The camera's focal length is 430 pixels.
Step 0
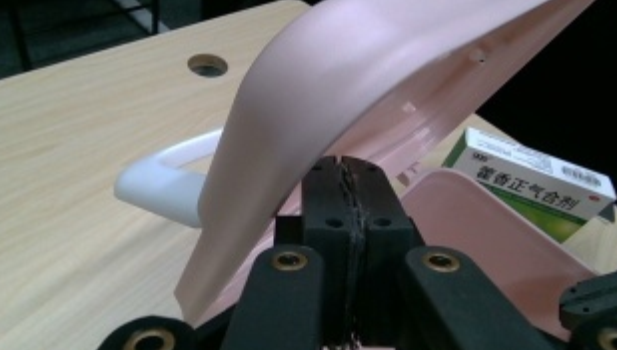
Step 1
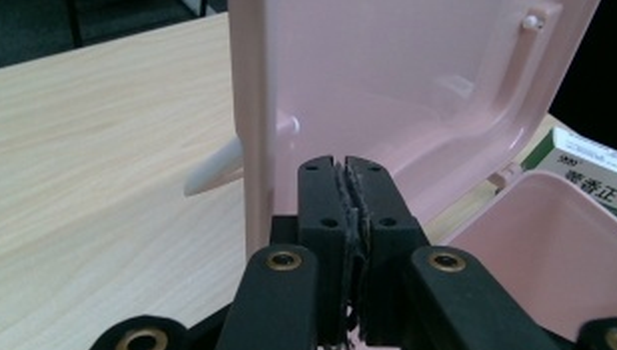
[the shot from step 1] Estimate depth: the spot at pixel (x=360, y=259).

3.3 inches

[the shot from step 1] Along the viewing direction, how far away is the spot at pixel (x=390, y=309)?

3.2 inches

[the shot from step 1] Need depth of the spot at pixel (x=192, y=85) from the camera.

17.6 inches

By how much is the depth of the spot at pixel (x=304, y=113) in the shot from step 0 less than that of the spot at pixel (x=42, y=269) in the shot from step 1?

8.4 inches

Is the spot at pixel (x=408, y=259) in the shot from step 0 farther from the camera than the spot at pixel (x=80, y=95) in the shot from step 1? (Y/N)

N

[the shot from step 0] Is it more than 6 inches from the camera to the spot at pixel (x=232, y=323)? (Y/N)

N

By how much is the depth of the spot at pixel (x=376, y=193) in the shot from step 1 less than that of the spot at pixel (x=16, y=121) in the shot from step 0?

12.4 inches

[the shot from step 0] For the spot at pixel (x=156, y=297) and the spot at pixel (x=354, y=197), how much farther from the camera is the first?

9.1 inches

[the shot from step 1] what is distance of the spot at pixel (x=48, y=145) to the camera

14.1 inches

